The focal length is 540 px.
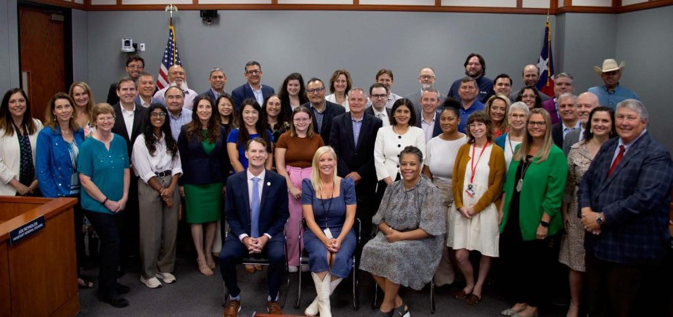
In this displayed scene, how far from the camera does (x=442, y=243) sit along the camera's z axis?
4.17 meters

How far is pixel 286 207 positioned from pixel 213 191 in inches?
34.9

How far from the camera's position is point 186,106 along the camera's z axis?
6102mm

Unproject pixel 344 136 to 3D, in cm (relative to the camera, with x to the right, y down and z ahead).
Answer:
(7, -20, 489)

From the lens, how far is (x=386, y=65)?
821 centimetres

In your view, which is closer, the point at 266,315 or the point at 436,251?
the point at 266,315

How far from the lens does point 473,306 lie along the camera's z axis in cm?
430

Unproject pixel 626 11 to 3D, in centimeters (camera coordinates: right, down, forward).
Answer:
(404, -205, 757)

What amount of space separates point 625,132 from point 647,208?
455 millimetres

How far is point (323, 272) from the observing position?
3.99m

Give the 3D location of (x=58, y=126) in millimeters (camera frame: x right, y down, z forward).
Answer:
(-2175, -247, 4262)

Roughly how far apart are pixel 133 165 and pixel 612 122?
375 centimetres

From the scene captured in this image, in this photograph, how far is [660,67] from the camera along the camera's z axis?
6.88 metres

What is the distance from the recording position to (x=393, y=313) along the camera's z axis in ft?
13.2

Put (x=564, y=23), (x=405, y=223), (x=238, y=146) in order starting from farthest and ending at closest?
(x=564, y=23)
(x=238, y=146)
(x=405, y=223)

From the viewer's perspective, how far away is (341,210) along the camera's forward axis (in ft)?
13.9

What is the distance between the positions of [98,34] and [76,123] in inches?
170

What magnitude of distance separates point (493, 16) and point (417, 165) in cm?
495

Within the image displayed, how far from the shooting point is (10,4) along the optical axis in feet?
21.2

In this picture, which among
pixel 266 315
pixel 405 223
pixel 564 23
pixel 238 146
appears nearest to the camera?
pixel 266 315

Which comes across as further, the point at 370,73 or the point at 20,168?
the point at 370,73

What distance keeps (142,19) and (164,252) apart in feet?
15.1

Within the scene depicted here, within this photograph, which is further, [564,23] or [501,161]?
[564,23]
